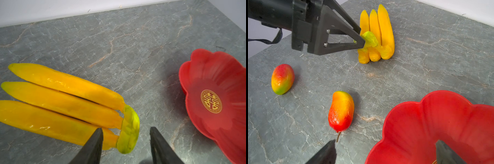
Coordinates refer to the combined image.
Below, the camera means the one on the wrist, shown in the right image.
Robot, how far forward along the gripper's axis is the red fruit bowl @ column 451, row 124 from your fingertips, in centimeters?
About 9.8 cm.
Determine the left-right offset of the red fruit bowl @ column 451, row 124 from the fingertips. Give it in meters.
That's 0.127 m to the right.
